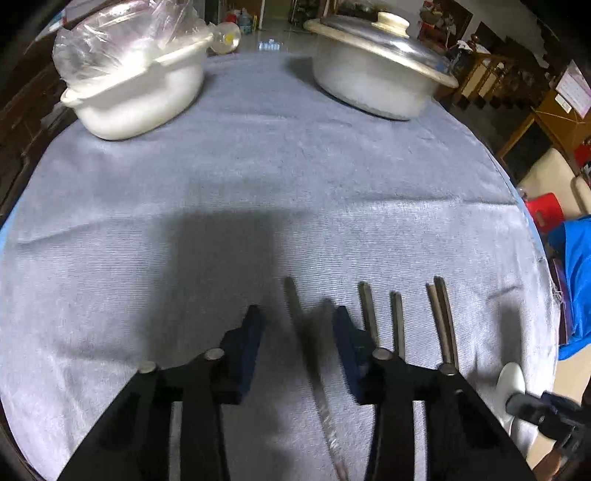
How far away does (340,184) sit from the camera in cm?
18.1

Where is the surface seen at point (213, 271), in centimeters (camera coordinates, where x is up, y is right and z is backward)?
(-1.1, -5.1, -13.6)

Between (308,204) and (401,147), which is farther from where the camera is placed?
(401,147)

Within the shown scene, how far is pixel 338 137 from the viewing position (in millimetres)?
208

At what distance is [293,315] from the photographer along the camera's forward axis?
0.133 metres

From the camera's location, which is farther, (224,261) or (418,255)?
(418,255)

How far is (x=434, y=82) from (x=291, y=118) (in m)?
0.182

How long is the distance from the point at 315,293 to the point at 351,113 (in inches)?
8.90

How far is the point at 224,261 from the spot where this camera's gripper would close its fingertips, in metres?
0.055

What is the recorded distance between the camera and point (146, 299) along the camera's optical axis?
0.120 metres

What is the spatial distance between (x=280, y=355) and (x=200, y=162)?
160mm

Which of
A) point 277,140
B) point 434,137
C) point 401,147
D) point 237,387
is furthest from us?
point 434,137

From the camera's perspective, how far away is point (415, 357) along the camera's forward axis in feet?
0.436

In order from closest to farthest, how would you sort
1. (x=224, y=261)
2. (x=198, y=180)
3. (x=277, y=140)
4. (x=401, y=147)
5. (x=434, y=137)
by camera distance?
(x=224, y=261) → (x=198, y=180) → (x=277, y=140) → (x=401, y=147) → (x=434, y=137)

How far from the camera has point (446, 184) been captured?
0.215m

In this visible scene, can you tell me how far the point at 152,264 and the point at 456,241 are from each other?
0.259 metres

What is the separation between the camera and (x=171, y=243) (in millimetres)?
138

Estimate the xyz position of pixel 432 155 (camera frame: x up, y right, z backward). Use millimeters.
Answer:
(128, 179, -236)

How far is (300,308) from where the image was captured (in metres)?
0.136

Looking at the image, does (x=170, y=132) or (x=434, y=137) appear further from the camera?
(x=434, y=137)

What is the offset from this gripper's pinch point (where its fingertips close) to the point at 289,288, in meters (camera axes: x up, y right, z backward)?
(0.014, -0.003, -0.009)

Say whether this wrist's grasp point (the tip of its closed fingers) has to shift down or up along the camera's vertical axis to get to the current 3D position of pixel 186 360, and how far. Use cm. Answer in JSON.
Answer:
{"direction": "down", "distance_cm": 2.7}

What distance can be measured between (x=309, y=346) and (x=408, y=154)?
9.09 inches

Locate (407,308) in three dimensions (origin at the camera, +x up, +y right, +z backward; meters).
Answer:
(-0.039, 0.081, -0.147)

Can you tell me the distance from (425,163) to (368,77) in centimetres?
12.2

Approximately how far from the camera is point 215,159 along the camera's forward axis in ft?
0.565

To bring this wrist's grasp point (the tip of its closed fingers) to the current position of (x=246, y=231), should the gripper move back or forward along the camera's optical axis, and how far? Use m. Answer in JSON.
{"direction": "forward", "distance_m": 0.020}
